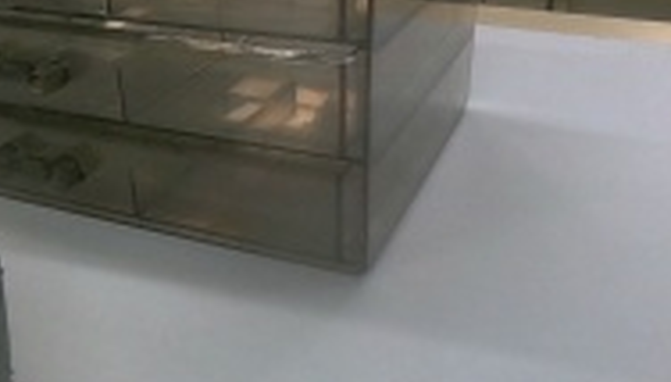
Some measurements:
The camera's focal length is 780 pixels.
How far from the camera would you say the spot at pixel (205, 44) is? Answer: 214 millimeters
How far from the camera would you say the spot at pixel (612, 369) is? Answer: 195 millimeters
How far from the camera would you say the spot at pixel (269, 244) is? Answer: 238 millimeters
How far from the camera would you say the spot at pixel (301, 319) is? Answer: 214 millimeters
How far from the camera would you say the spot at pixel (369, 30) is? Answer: 196 millimeters
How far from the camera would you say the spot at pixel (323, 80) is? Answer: 205 millimeters
